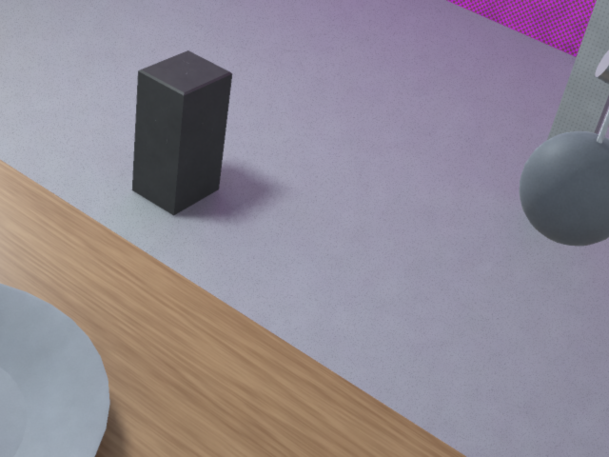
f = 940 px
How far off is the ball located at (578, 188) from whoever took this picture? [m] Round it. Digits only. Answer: 0.3
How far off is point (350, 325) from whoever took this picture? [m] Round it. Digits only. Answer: 1.9
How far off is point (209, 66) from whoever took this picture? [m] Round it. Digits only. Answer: 2.0
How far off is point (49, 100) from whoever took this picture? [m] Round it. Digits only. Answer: 2.4
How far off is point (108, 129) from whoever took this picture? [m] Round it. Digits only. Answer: 2.4
